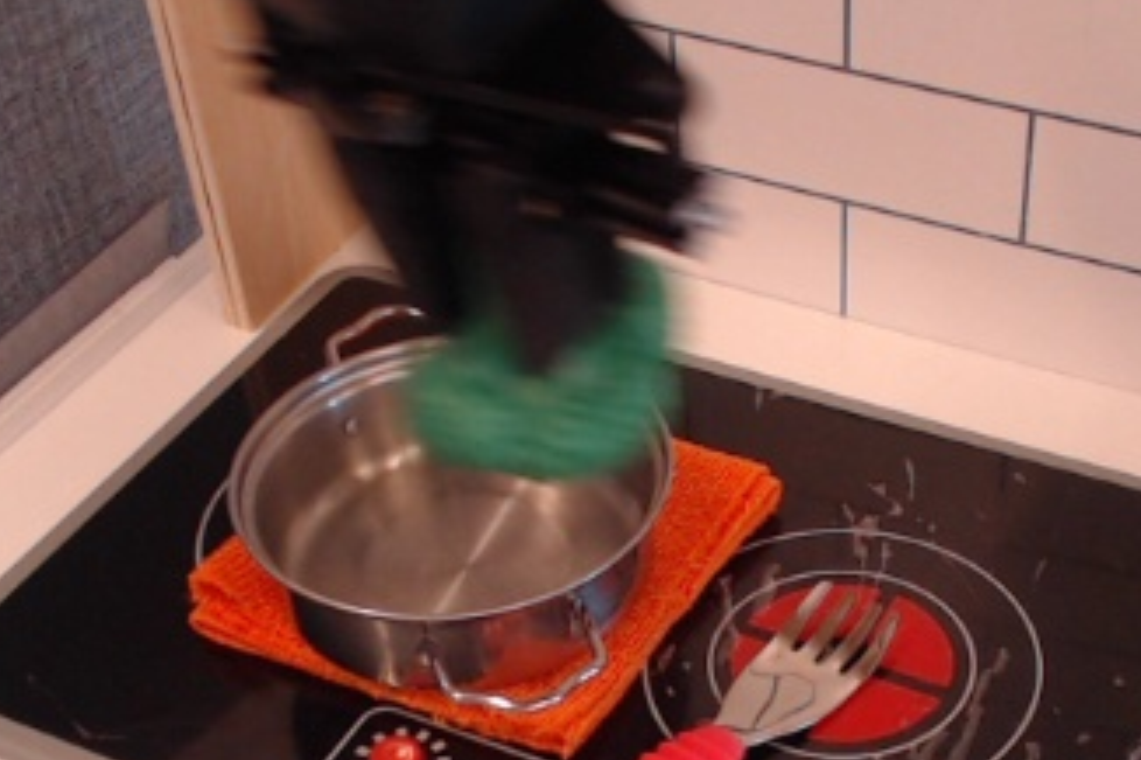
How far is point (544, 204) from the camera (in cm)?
35.7
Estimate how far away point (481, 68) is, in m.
0.34
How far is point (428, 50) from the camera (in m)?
0.34
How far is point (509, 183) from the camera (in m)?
0.35
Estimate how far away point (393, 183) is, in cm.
38.0
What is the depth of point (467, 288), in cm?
40.8
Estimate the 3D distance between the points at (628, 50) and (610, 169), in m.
0.02
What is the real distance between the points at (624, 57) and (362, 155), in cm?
6.0
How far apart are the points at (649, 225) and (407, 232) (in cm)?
5.8
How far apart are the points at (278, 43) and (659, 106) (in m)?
0.10
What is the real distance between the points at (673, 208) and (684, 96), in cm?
1.9
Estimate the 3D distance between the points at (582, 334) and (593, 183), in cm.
4.5
